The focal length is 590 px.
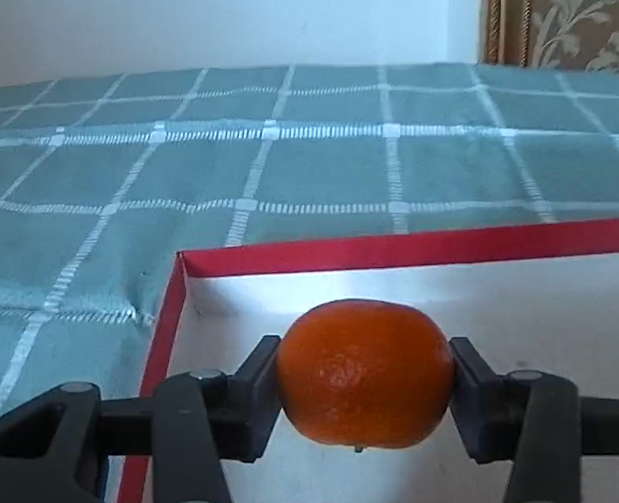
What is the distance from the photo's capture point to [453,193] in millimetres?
355

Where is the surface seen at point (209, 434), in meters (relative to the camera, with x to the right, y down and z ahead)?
(-0.015, 0.028, 0.085)

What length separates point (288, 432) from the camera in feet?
0.683

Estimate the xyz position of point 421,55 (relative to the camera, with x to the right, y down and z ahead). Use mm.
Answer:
(165, -293, 834)

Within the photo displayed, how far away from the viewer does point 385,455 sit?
19.7 centimetres

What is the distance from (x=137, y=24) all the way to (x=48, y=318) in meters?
0.588

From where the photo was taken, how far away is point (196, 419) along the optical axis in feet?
0.294

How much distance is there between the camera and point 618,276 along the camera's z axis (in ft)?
0.853

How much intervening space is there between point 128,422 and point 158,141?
368mm

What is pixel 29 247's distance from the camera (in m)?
0.320

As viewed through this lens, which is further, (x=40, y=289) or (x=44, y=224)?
(x=44, y=224)

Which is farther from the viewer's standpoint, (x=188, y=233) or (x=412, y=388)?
(x=188, y=233)

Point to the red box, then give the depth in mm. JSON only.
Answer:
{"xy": [464, 247], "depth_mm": 256}

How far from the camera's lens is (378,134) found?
0.429m

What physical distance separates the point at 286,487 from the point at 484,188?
0.784 ft

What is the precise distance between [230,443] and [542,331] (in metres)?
0.179

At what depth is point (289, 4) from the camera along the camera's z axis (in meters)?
0.760

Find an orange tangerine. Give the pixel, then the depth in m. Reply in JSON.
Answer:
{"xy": [365, 374], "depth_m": 0.118}

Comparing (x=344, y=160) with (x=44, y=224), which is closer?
(x=44, y=224)
